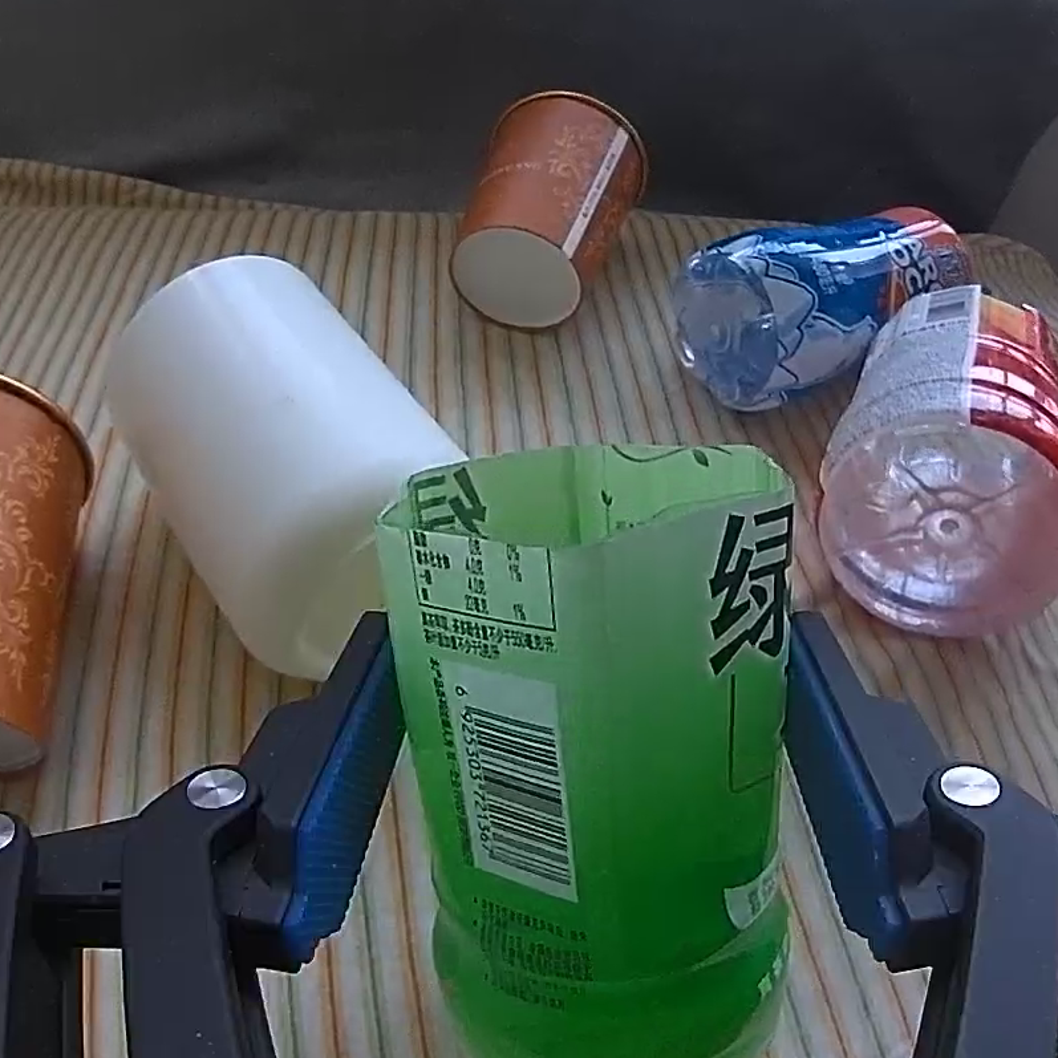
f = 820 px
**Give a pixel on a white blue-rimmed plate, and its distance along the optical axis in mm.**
No white blue-rimmed plate in view, so I can't say.

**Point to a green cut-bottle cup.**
(595,771)

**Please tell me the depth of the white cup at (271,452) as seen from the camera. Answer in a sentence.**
The white cup at (271,452) is at a depth of 163 mm.

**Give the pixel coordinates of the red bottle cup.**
(961,494)

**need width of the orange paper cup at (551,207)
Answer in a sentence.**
Side to side, the width of the orange paper cup at (551,207) is about 56 mm.

